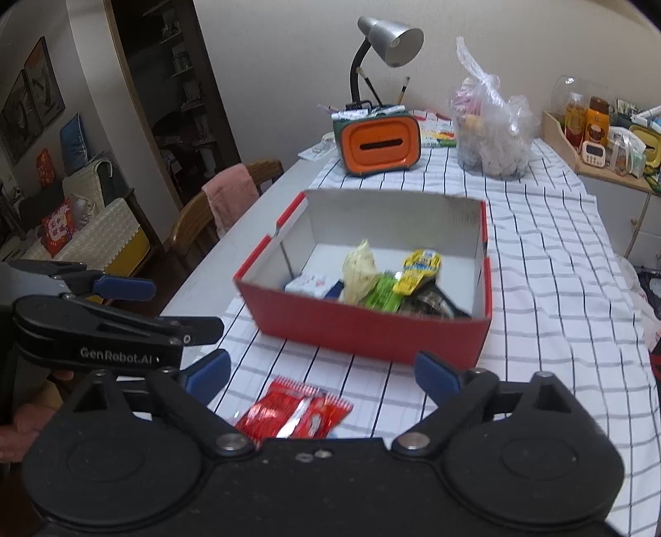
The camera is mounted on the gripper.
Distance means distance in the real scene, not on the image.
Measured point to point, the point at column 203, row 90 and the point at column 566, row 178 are 108.6 inches apart.
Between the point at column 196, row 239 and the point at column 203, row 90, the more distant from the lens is the point at column 203, row 90.
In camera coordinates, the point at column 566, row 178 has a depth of 21.9 inches.
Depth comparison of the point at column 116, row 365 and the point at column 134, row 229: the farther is the point at column 134, row 229.
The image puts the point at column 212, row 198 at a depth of 30.4 inches.
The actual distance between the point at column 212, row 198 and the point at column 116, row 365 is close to 29.1 inches.
